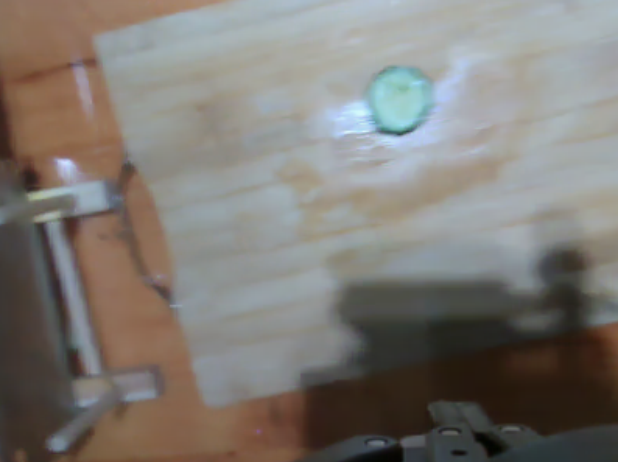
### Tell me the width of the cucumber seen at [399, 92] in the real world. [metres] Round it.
0.04 metres

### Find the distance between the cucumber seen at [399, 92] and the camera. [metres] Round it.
0.41 metres

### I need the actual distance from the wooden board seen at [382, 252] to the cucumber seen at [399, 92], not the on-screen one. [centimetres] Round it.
10 centimetres

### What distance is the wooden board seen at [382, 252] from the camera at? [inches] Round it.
17 inches

